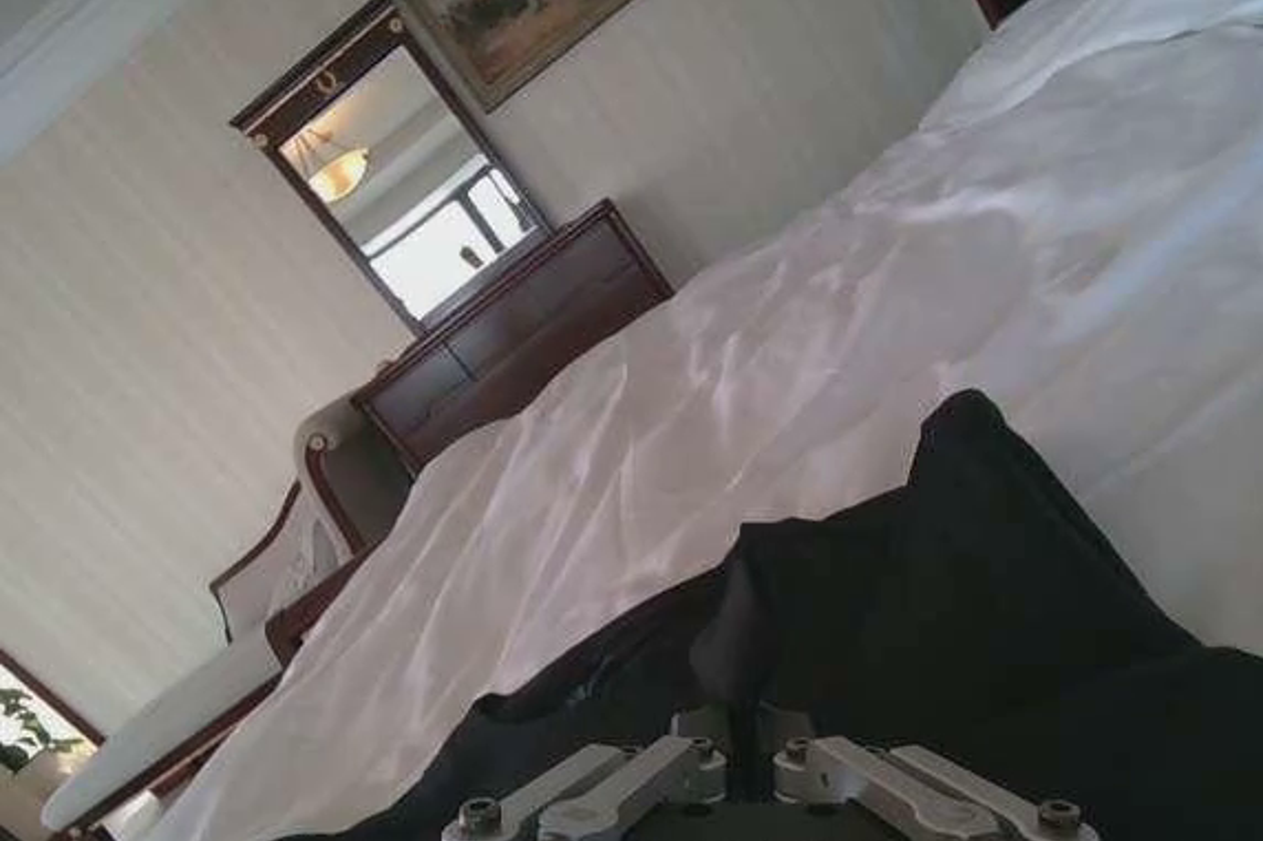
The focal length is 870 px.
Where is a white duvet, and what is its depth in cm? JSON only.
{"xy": [1140, 230], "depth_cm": 46.1}
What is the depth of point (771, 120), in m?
3.282
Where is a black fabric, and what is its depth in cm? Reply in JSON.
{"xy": [959, 616], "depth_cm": 28.8}
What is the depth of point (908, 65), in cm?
325.2
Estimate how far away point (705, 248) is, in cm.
341.3
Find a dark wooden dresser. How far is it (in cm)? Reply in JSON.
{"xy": [590, 279], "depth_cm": 293.8}
